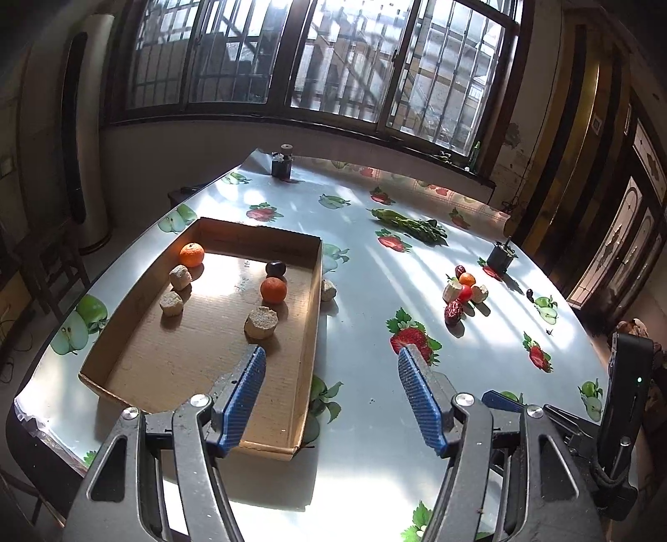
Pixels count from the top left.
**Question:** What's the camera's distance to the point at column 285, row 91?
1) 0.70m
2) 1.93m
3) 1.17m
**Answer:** 3

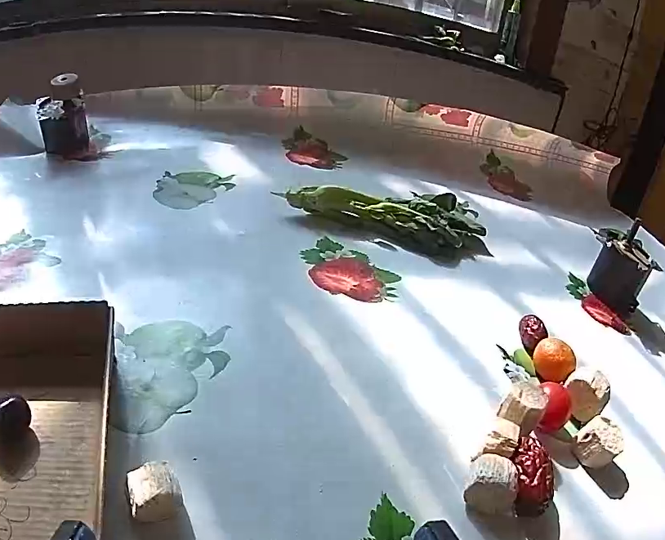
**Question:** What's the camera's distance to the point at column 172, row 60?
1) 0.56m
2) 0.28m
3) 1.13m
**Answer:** 3

